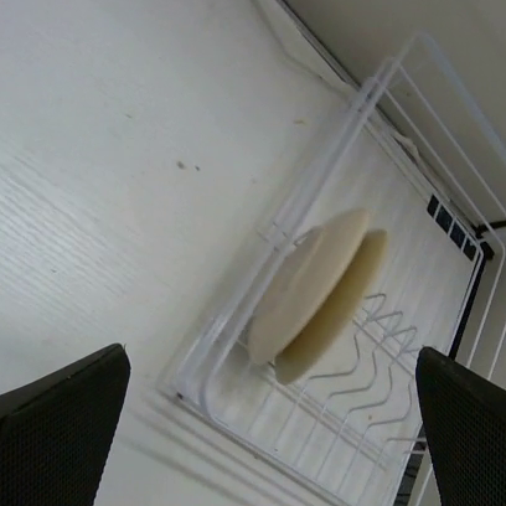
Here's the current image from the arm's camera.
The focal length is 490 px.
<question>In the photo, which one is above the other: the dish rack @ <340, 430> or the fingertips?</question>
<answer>The fingertips.</answer>
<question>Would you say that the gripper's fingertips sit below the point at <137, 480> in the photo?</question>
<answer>No.</answer>
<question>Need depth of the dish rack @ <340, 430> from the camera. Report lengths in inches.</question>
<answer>19.7 inches.</answer>
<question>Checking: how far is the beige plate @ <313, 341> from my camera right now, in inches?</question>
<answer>13.5 inches.</answer>
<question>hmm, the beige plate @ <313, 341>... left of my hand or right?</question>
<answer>Right.</answer>
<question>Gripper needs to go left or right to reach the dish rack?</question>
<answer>Right.</answer>
